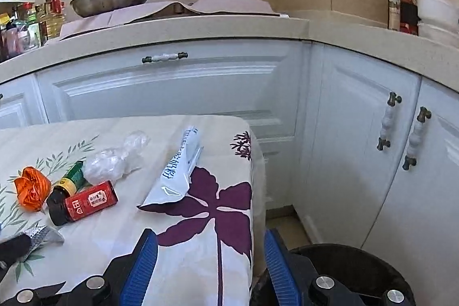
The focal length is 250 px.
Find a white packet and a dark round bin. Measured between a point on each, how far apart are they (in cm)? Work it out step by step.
White packet: pixel (171, 188), depth ≈ 21.6 cm
Dark round bin: pixel (355, 268), depth ≈ 36.6 cm
Offset across the image ≈ 33.0 cm
Depth offset = 36.6 - 21.6 = 15.0 cm
Total distance = √(offset across the image² + depth offset²) = √(33.0² + 15.0²) = 36.2 cm
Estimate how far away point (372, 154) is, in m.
0.454
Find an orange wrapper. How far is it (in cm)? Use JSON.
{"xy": [32, 186], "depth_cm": 22.1}
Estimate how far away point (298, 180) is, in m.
0.873
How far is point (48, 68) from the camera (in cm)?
54.1
